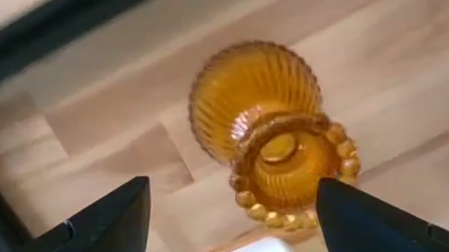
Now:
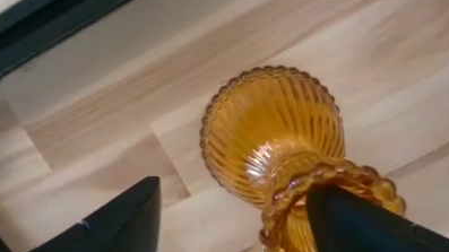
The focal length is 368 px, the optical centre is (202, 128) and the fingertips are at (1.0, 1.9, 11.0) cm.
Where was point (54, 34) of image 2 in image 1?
[72, 32]
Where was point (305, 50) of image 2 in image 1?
[303, 49]
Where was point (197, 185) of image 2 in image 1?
[201, 172]
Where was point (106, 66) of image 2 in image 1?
[120, 61]
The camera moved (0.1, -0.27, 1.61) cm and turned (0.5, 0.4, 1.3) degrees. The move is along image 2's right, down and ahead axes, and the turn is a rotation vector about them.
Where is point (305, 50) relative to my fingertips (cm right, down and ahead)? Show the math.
Same point in image 1: (303, 49)
Lens distortion: small
Without the rotation = (303, 49) rotated by (-0.5, -0.4, -1.3) degrees = (298, 50)
Shift in x = 298 - 305 = -7 px, too small to triangulate
Depth by eye: about 17.1 cm
Right of the camera = (x - centre x) * depth / focal length = (305 - 202) * 17.1 / 368 = 4.8 cm
Down from the camera = (y - centre y) * depth / focal length = (50 - 128) * 17.1 / 368 = -3.6 cm
From the fingertips = (right, down, depth) - fingertips = (4.8, -3.6, 17.1) - (1.0, 1.9, 11.0) = (3.8, -5.5, 6.1) cm
Is that point where the fingertips would close? no
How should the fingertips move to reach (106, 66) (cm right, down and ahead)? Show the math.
Same point in image 1: (120, 61)
Lens distortion: small
Without the rotation = (120, 61) rotated by (-0.5, -0.4, -1.3) degrees = (116, 66)
Shift in x = 116 - 106 = 10 px
Pixels from centre = 116 - 202 = -86 px
Depth = (focal length * move right - pixels from centre * move ahead) / shift = (368 * 0.1 - (-86) * 1.61) / 10 = (36.8 - (-138.46)) / 10 = 175.26 / 10 = 17.5 cm
Right of the camera = (x - centre x) * depth / focal length = (106 - 202) * 17.5 / 368 = -4.6 cm
Down from the camera = (y - centre y) * depth / focal length = (66 - 128) * 17.5 / 368 = -2.9 cm
From the fingertips = (right, down, depth) - fingertips = (-4.6, -2.9, 17.5) - (1.0, 1.9, 11.0) = (-5.6, -4.8, 6.5) cm
Is that point where the fingertips would close? no
